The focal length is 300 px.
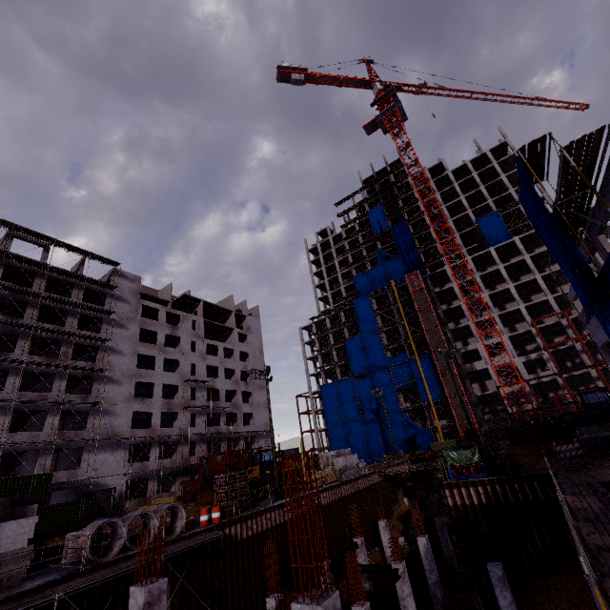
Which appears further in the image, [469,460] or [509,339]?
[509,339]

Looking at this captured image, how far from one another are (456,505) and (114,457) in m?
37.2

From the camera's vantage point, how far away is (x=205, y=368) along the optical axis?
52594 millimetres

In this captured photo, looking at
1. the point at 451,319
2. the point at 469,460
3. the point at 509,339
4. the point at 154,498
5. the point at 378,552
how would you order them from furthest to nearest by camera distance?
the point at 451,319 > the point at 509,339 > the point at 154,498 > the point at 378,552 > the point at 469,460

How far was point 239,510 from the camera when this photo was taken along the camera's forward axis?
21.8m

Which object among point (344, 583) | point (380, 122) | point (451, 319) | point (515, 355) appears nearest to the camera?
point (344, 583)

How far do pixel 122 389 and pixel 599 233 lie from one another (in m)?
48.8

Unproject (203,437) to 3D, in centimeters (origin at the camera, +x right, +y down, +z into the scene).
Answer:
(-1578, 2052, 4741)

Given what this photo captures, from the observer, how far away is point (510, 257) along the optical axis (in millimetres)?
57562

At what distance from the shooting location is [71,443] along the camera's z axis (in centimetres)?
3384

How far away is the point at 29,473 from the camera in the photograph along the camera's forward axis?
107 ft

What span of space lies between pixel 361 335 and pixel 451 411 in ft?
69.5

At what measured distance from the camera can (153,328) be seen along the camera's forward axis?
47406mm

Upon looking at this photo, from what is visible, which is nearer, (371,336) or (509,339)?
(509,339)

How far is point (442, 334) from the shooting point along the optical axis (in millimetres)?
53938

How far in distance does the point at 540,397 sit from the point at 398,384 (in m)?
22.0

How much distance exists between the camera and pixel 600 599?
3.42 meters

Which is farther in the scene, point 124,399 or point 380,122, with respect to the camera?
point 380,122

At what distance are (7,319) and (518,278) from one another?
75.2 metres

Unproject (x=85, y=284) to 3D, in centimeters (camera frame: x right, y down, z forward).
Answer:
(-2859, -267, 3969)

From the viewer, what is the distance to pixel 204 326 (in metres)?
59.1

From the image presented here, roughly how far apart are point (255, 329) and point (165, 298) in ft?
64.4

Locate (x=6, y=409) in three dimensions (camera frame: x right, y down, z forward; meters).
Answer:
(-29.97, 10.47, 30.59)
